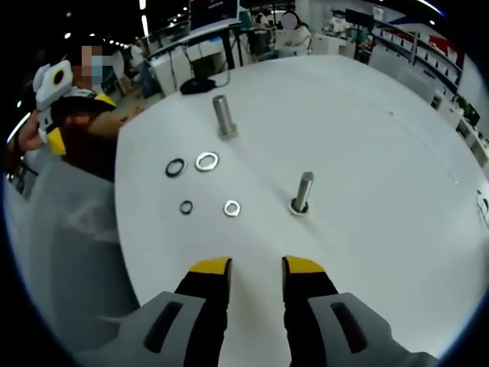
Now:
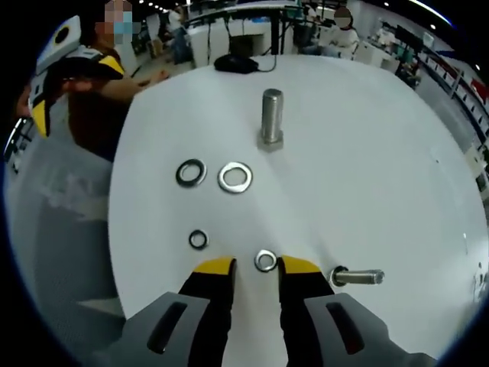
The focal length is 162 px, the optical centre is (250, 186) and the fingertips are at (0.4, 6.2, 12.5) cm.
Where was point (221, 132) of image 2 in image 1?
[193, 137]
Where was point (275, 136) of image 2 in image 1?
[230, 127]
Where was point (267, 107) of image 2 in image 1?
[217, 108]
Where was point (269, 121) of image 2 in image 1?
[222, 118]
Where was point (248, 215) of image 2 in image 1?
[219, 182]
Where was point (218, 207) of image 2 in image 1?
[197, 182]
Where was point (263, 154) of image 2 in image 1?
[224, 142]
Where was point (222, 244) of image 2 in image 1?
[203, 206]
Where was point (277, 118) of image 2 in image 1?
[228, 115]
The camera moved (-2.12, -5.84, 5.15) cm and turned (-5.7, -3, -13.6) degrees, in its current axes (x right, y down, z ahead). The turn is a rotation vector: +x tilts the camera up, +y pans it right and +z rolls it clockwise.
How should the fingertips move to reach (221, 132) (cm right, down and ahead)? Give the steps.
Same point in image 1: (193, 137)
Lens distortion: too large to triangulate
Estimated depth: about 19.7 cm
Right of the camera: about -3.7 cm
Down from the camera: about -6.9 cm
Offset = (right, down, depth) - fingertips = (-3.7, -6.9, 19.7) - (0.4, 6.2, 12.5) = (-4.1, -13.1, 7.2) cm
Would the fingertips close on that exact spot? no
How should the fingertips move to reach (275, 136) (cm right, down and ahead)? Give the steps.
Same point in image 1: (230, 127)
Lens distortion: too large to triangulate
Estimated depth: about 16.4 cm
Right of the camera: about 2.6 cm
Down from the camera: about -5.3 cm
Offset = (right, down, depth) - fingertips = (2.6, -5.3, 16.4) - (0.4, 6.2, 12.5) = (2.2, -11.5, 3.9) cm
Would the fingertips close on that exact spot? no
